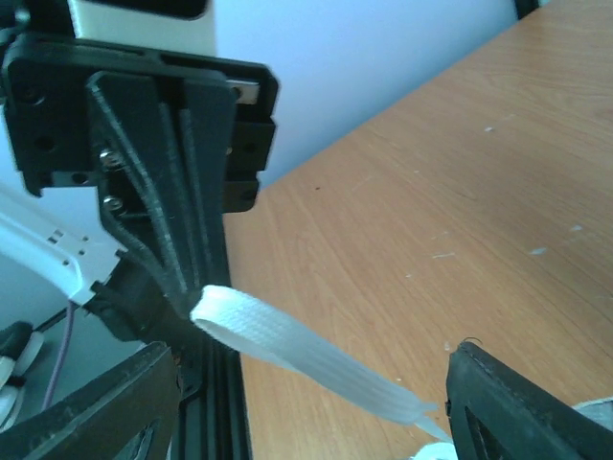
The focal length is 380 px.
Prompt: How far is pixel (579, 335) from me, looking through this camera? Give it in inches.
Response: 10.9 in

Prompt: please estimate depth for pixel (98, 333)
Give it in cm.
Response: 65.3 cm

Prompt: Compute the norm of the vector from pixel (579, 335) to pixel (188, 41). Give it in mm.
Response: 320 mm

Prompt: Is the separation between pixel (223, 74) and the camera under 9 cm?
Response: no

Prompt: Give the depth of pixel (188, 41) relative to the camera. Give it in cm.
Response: 14.5 cm

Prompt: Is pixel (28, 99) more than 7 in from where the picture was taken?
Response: no

